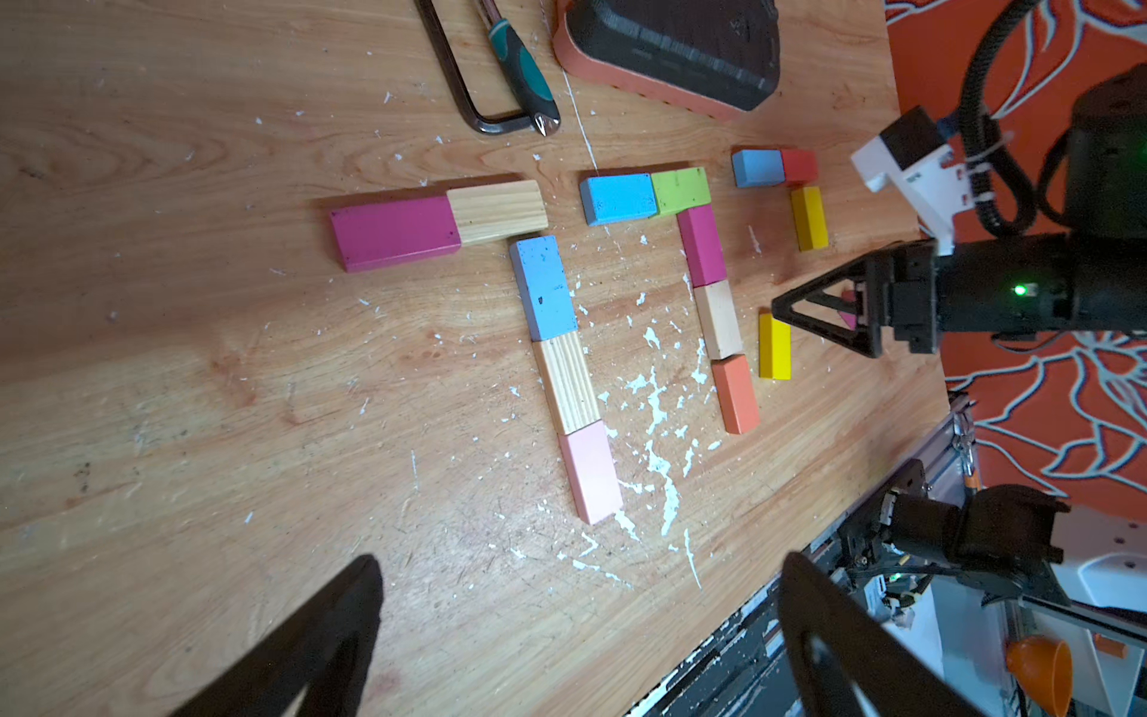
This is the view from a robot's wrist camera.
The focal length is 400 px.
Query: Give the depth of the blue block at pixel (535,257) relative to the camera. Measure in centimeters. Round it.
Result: Estimated at 25 centimeters.
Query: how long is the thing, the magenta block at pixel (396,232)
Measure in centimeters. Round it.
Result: I make the magenta block at pixel (396,232) about 6 centimeters.
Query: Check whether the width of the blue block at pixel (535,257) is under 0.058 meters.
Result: Yes.
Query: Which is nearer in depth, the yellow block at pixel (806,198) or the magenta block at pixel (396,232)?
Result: That's the magenta block.
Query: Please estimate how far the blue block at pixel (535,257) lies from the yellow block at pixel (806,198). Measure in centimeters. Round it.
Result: 32 centimeters
